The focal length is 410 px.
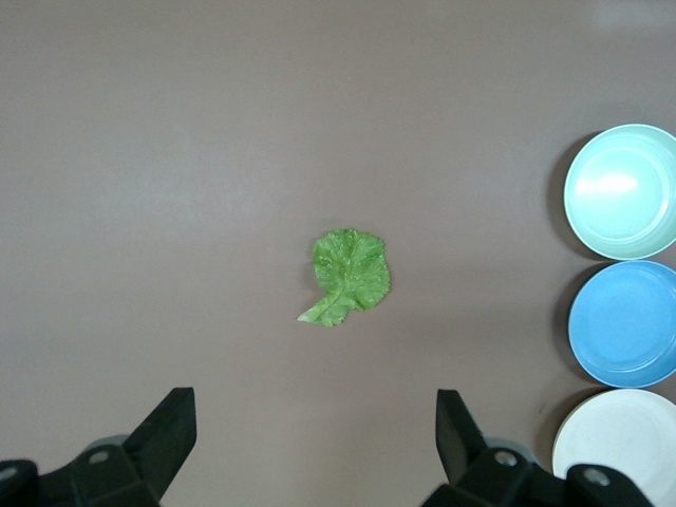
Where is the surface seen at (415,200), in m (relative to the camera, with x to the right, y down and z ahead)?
(0.112, -0.087, 0.618)

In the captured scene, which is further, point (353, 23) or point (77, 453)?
point (77, 453)

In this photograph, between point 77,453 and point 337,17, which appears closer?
point 337,17

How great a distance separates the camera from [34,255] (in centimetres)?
61.6

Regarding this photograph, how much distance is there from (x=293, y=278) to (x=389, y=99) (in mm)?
303

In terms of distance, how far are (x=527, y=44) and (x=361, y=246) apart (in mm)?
386

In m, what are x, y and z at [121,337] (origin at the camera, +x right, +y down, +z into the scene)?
(-0.339, 0.123, 0.629)

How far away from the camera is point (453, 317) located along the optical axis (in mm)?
634

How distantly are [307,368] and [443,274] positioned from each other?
0.26 meters

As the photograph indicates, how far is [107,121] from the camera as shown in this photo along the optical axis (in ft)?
1.97

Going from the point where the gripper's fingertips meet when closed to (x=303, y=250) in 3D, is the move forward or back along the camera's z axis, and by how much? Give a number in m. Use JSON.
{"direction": "forward", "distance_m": 0.458}

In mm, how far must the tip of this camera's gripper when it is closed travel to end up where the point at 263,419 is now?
529

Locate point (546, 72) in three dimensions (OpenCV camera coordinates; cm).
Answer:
(30.5, -27.6, 60.3)

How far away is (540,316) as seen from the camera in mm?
635

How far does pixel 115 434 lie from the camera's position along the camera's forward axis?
25.30 inches

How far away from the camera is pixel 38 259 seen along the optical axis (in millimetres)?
617

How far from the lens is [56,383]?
0.63 metres

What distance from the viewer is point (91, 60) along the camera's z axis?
23.36 inches

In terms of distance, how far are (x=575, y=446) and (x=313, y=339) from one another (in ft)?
1.47

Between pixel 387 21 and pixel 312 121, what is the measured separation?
182 mm

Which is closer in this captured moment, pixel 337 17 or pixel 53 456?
pixel 337 17

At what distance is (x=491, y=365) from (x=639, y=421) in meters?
0.25

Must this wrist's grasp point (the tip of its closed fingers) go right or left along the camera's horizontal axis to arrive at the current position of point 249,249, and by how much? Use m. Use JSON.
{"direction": "left", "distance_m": 0.128}

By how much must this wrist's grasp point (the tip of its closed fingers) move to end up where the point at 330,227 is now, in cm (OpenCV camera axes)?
(-0.7, -10.8, 45.5)

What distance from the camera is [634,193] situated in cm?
61.0
